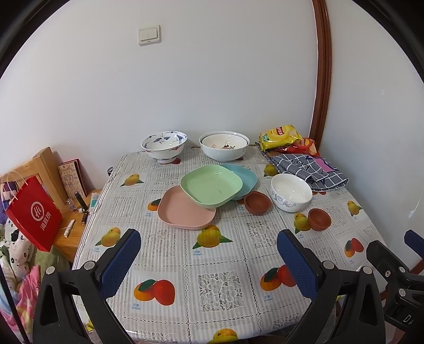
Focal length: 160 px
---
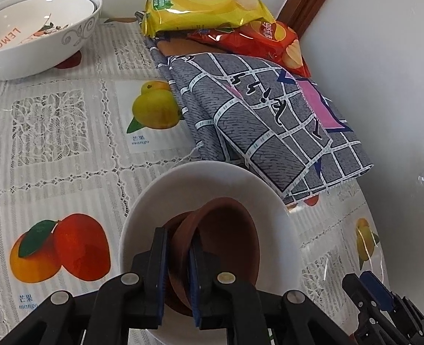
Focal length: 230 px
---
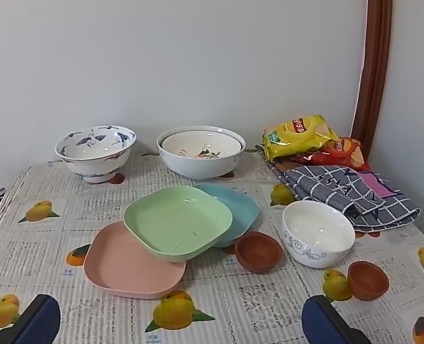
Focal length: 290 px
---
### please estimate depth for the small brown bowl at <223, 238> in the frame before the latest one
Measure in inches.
5.2

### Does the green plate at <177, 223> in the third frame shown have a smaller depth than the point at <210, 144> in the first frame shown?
Yes.

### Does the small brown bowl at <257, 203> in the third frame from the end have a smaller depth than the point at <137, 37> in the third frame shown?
Yes.

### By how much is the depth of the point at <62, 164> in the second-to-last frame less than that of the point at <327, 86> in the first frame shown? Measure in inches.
14.9

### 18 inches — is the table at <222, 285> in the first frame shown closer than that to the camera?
Yes.

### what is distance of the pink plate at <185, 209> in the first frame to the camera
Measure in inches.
16.3

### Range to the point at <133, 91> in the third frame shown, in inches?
26.2

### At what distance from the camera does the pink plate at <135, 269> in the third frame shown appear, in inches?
15.1

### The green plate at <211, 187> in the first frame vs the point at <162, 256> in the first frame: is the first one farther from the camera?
Yes.

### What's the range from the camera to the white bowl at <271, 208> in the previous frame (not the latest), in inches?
6.3

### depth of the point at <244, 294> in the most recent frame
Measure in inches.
14.4

